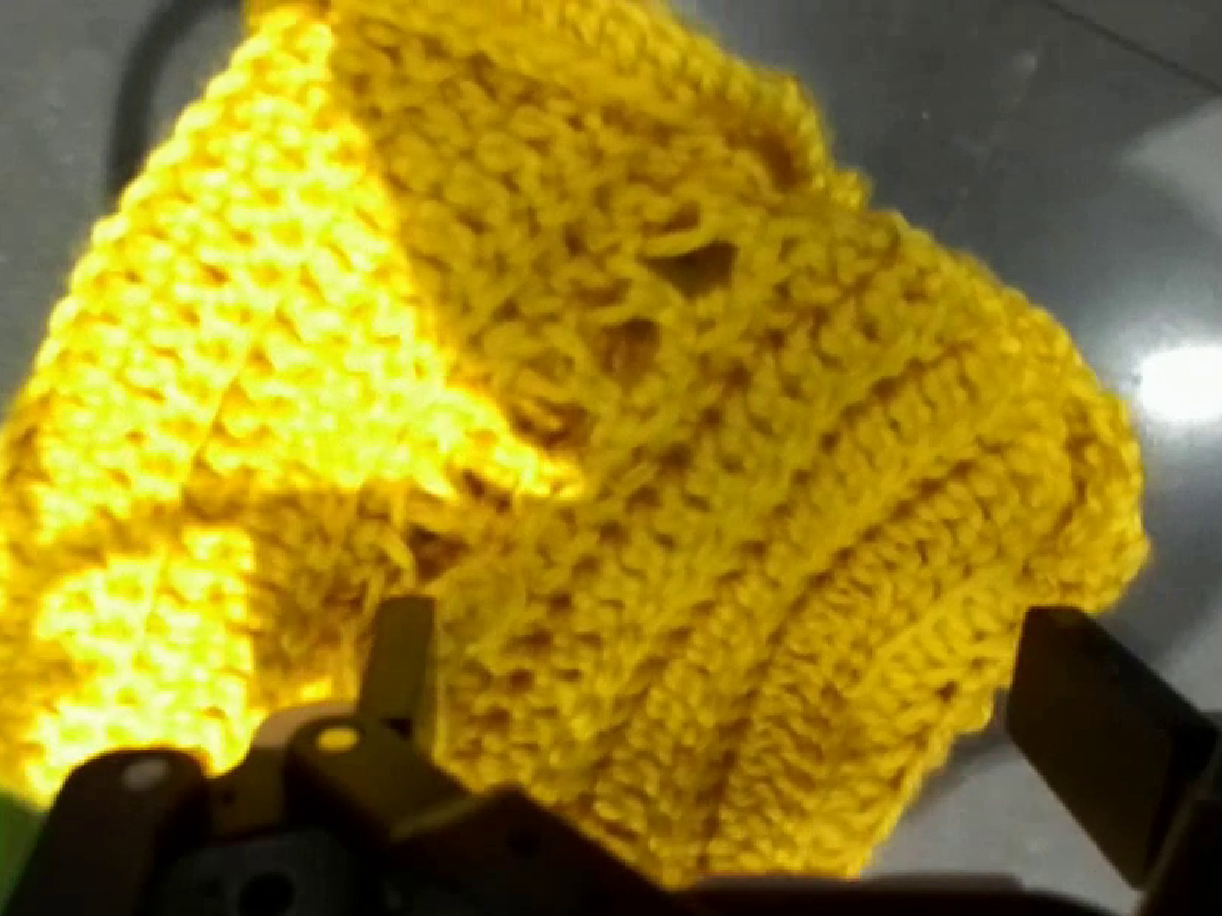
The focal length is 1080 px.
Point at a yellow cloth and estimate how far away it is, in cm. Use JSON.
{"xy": [547, 425], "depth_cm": 16.5}
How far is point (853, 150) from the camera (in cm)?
20.0
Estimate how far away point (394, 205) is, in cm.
15.7
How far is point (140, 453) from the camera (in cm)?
16.1
